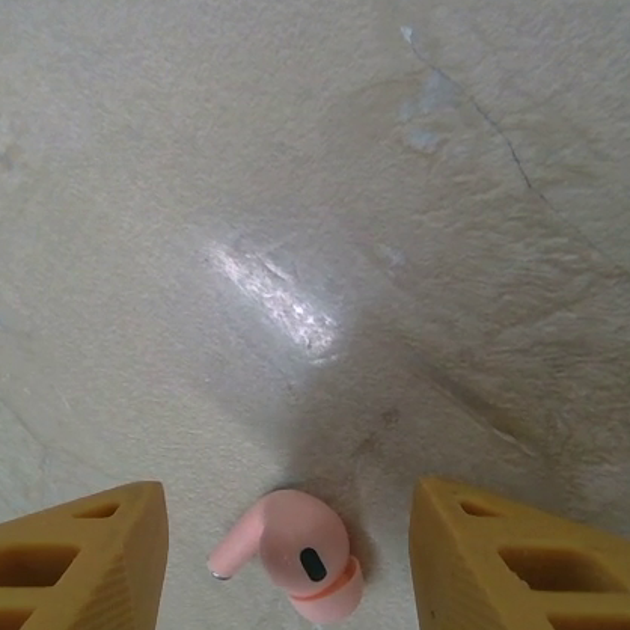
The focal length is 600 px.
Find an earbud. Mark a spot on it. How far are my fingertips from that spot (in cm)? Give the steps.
Where the fingertips would meet: pixel (290, 507), depth ≈ 9.4 cm
Earbud: pixel (297, 537), depth ≈ 9.6 cm
Forward = object depth - fingertip depth = 9.6 - 9.4 = 0.2 cm
Right of the fingertips ≈ 0.1 cm
Down from the fingertips ≈ 0.6 cm
Total distance = √(forward² + right² + down²) = √(0.2² + 0.1² + 0.6²) = 0.6 cm
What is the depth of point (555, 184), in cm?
7.8
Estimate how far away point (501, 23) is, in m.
0.078
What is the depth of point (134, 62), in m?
0.111
